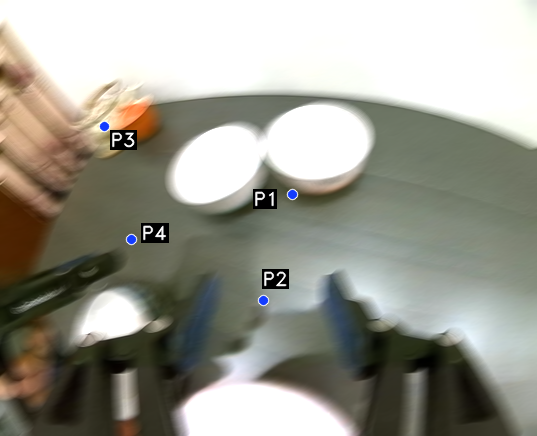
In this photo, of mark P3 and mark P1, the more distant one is mark P3.
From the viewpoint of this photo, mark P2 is 25.7cm away.
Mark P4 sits 34.5cm from the camera.
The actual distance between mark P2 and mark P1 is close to 13.4cm.
